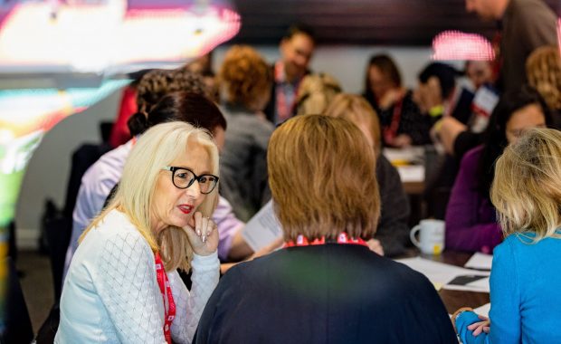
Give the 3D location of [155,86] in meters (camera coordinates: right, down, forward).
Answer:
(-0.47, -0.32, 2.87)

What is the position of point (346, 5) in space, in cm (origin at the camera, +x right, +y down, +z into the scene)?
(71, -179, 825)

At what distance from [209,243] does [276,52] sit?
599cm

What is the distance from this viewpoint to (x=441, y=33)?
26.2ft

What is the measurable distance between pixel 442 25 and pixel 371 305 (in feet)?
23.3

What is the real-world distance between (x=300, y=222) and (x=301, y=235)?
3 cm

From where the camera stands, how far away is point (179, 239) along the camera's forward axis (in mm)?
1988

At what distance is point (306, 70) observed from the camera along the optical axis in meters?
5.97

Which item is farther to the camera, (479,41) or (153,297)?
(479,41)

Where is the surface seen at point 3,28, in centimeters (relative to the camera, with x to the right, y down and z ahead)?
(-272, -141, 750)

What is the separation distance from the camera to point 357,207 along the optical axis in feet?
5.03

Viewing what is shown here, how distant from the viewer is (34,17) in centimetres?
733

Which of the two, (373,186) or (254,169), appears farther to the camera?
(254,169)

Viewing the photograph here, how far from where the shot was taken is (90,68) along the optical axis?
7.05m

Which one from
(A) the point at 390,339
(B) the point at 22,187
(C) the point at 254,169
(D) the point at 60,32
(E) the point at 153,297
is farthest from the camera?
(D) the point at 60,32

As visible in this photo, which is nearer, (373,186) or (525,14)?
(373,186)

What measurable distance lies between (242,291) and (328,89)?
104 inches

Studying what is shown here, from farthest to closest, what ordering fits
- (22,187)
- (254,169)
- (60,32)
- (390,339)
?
(60,32), (22,187), (254,169), (390,339)

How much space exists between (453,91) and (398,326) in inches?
195

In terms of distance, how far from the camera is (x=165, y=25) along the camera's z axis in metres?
7.88

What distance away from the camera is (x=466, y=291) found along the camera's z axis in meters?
2.24

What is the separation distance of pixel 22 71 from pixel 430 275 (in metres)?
5.12

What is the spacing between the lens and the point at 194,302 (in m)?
1.99
